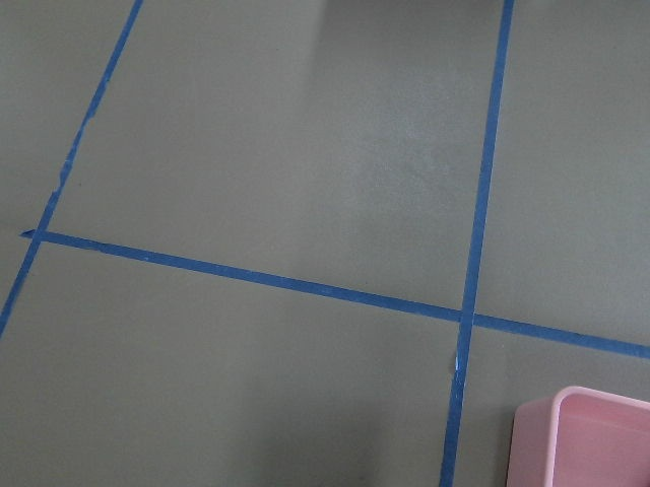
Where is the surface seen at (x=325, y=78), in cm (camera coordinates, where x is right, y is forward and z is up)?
(-0.1, 47.8, 16.6)

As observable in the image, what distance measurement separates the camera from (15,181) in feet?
1.542

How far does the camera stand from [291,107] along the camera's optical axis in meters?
0.470

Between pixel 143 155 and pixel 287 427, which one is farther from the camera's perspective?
pixel 143 155

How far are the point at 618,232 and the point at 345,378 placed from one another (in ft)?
0.871

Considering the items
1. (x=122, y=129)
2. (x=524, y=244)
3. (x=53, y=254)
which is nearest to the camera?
(x=524, y=244)

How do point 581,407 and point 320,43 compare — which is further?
point 320,43

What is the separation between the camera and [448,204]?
1.396ft

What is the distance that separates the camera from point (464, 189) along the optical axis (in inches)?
16.87

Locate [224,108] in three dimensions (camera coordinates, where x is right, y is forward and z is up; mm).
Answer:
(-103, 476, 136)

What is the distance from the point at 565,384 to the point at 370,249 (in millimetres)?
190

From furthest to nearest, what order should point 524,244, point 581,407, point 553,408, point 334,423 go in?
point 524,244 → point 334,423 → point 581,407 → point 553,408

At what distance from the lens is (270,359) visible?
394mm

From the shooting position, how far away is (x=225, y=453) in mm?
374

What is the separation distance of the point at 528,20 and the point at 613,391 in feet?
1.189

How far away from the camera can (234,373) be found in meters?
0.392

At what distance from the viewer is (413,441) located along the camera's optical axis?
0.367 m

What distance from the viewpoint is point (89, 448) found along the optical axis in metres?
0.383

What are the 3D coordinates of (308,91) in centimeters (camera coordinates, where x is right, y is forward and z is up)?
(-1.8, 47.4, 15.2)

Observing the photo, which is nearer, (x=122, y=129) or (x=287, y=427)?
(x=287, y=427)

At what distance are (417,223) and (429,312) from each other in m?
0.081

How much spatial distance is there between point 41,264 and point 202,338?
0.176 meters

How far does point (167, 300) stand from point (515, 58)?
16.06 inches
